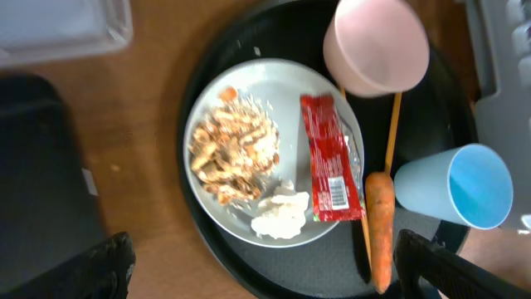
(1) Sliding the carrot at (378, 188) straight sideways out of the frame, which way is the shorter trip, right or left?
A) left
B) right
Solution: B)
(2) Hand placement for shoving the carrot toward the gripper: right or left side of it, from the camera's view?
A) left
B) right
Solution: B)
